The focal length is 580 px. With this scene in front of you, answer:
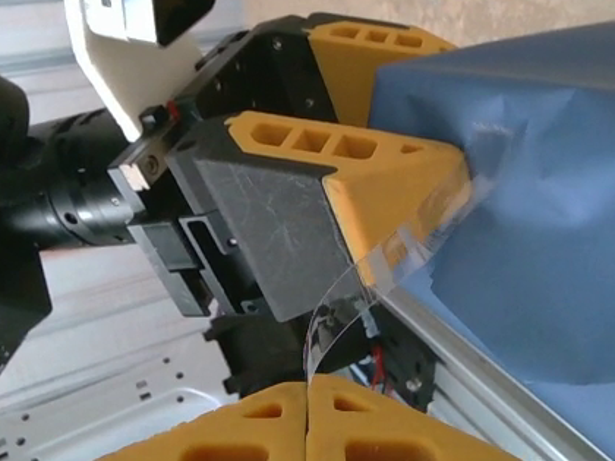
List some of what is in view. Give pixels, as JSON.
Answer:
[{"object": "thin clear strip", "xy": [349, 296]}]

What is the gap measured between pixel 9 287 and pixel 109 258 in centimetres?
52.9

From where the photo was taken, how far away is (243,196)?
0.486 ft

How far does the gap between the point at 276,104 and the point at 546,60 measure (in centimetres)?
10.0

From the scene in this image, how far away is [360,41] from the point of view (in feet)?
0.669

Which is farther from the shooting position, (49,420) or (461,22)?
(49,420)

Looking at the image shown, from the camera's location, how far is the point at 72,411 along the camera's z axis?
44.2 cm

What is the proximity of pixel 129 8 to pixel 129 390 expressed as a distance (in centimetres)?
36.5

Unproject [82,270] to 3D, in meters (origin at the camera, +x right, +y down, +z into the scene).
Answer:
(-0.286, 0.050, 0.737)

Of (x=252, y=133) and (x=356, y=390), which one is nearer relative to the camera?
(x=356, y=390)

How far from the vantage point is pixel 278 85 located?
22.1cm

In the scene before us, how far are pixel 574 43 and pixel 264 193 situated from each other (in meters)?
0.109

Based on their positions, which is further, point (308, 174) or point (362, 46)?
point (362, 46)

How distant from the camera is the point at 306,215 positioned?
14.6 cm

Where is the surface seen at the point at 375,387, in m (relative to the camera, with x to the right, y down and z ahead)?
(0.062, 0.141, 0.531)

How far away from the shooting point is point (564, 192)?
0.126 m

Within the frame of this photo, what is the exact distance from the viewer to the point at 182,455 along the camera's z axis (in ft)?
0.230

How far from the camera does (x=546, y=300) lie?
14.2cm
